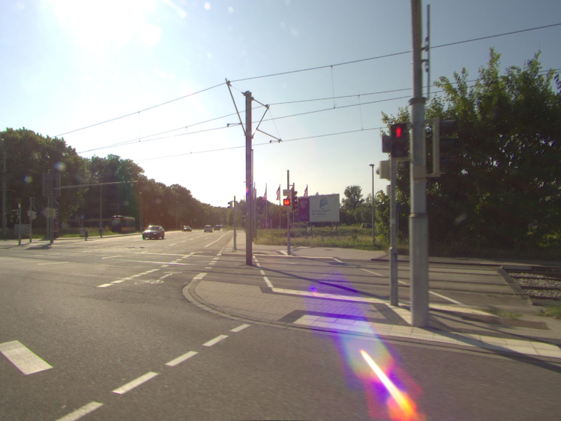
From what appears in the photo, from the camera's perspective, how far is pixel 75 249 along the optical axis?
80.9ft

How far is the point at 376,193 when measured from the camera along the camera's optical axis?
22.9m

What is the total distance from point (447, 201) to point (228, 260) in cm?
1343

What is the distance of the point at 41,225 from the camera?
6834cm

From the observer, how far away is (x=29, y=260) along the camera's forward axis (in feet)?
53.5

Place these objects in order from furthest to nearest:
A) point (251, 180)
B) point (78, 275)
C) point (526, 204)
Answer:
point (526, 204)
point (251, 180)
point (78, 275)

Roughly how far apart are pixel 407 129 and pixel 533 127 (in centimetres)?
1642

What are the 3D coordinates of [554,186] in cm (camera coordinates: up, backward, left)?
(116, -1762, -1372)

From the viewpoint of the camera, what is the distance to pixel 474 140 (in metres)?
18.9

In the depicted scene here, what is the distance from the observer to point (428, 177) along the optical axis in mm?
5463

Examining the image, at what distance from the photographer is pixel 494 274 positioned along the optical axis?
11.9 m

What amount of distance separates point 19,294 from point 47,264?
8.39 m

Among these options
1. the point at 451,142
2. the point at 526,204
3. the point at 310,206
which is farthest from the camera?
the point at 310,206

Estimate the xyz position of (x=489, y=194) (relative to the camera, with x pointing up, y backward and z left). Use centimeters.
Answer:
(95, -2221, -1328)

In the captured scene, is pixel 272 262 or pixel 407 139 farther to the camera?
pixel 272 262

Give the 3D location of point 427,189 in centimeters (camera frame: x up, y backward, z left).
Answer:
(31, -555, -235)

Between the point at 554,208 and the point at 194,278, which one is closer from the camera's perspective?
the point at 194,278

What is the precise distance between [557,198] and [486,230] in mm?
3707

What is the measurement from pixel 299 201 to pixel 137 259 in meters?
41.1

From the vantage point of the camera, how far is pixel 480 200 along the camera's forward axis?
23.5 meters

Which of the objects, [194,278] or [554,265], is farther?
[554,265]

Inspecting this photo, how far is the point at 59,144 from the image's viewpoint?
69.6 m

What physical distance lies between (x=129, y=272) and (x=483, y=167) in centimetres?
1891
